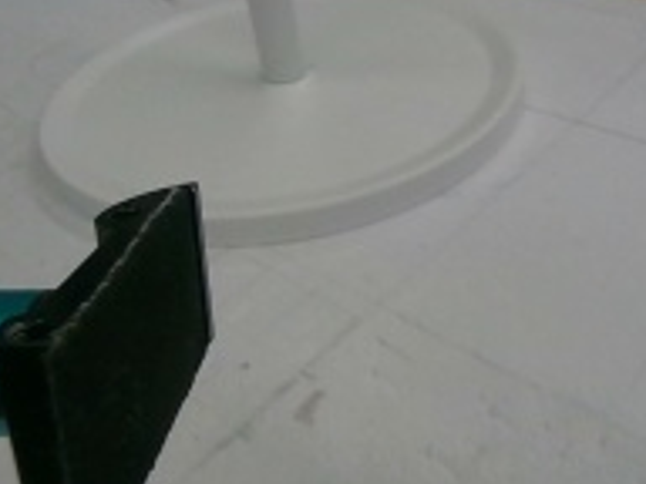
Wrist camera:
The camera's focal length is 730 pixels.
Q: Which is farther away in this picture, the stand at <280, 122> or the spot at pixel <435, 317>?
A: I'd go with the stand at <280, 122>.
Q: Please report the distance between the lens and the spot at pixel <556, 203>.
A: Close to 0.240 meters.
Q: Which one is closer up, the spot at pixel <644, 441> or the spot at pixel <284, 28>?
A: That's the spot at pixel <644, 441>.
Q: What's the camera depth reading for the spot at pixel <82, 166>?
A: Around 0.281 meters.
